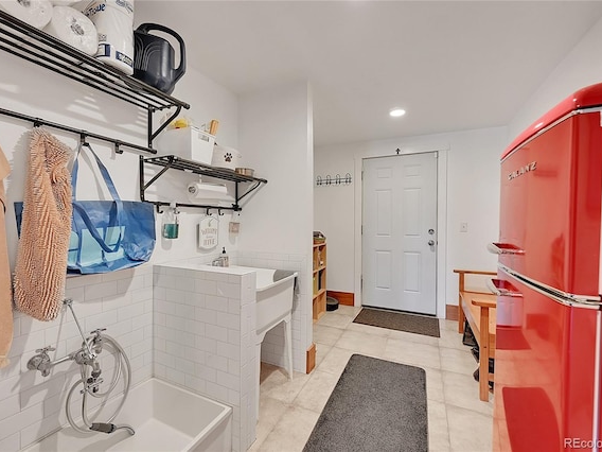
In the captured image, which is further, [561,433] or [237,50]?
[237,50]

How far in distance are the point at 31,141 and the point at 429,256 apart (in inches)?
144

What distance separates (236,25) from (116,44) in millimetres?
674

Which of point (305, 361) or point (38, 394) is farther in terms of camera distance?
point (305, 361)

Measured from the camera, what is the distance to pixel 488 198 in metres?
3.23

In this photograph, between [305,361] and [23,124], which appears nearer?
[23,124]

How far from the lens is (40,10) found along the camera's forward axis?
925mm

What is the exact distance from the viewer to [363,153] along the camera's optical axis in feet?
12.4

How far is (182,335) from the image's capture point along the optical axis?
154cm

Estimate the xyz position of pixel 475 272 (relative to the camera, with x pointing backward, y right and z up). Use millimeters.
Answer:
(-2893, 1757, -466)

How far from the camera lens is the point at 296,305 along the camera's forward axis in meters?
2.13

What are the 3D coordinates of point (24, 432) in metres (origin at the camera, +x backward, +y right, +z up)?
(-1.11, -1.11, -0.83)

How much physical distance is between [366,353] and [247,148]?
6.71 ft

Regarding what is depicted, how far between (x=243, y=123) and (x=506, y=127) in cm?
284

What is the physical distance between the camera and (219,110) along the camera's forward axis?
216 centimetres

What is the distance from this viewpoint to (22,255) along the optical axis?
3.29 feet

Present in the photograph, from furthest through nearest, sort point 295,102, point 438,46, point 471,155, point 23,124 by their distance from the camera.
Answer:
point 471,155
point 295,102
point 438,46
point 23,124

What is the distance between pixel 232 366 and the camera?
4.60 ft

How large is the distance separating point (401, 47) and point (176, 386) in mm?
2363

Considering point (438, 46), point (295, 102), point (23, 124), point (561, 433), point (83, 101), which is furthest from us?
point (295, 102)

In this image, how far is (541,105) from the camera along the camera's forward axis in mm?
2195

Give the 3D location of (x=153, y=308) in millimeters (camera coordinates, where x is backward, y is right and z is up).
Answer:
(-1643, -876, -486)

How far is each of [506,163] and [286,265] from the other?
1.48 m
